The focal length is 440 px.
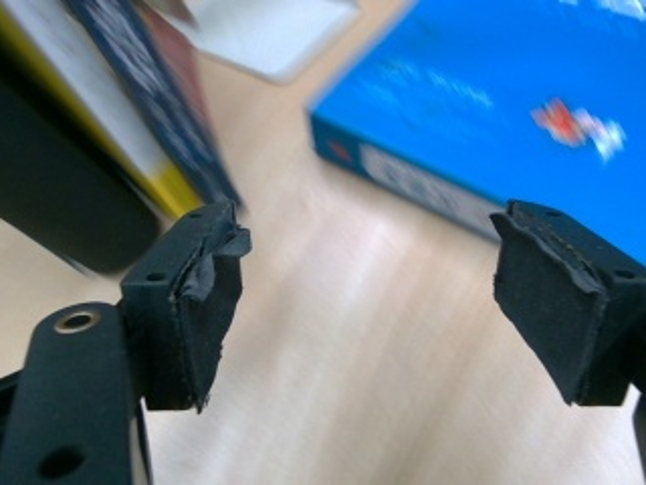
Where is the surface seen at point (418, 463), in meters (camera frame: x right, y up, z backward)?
(0.034, -0.078, -0.152)

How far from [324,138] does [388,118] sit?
35 millimetres

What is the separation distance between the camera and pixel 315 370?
0.18 metres

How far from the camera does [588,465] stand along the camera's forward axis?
14.1 centimetres

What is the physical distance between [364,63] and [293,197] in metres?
0.07

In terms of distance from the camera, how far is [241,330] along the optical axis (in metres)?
0.19

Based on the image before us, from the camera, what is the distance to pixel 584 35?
19.4 cm

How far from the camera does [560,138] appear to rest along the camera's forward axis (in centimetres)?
17.1

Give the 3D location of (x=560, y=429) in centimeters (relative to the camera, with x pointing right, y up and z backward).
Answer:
(8.2, -6.5, -14.8)

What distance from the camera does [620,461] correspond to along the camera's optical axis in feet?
0.46

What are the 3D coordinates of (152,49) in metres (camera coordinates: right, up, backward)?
(-0.058, 0.066, -0.151)

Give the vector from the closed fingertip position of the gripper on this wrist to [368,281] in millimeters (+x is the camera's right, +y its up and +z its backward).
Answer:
(5, -11, -79)

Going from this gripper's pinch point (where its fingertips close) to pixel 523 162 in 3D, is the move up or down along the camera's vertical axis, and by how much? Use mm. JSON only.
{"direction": "up", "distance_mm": 38}

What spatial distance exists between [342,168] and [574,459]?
15.8 centimetres

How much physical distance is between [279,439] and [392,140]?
5.13 inches

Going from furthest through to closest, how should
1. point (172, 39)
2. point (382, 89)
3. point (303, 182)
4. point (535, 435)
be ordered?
point (172, 39)
point (303, 182)
point (382, 89)
point (535, 435)

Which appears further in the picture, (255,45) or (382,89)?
(255,45)

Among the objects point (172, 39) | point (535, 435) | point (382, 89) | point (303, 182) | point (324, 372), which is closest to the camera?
point (535, 435)

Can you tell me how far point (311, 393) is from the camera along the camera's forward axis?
0.17 metres

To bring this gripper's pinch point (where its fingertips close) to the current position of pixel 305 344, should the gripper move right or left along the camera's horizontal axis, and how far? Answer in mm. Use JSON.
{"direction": "left", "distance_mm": 22}

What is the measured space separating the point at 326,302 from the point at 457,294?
5.6cm

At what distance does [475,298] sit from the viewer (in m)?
0.18

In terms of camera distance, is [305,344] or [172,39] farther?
[172,39]

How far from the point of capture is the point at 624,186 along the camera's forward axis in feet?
0.51

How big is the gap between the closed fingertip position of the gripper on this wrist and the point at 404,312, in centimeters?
7.5

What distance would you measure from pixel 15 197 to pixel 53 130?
0.03 metres
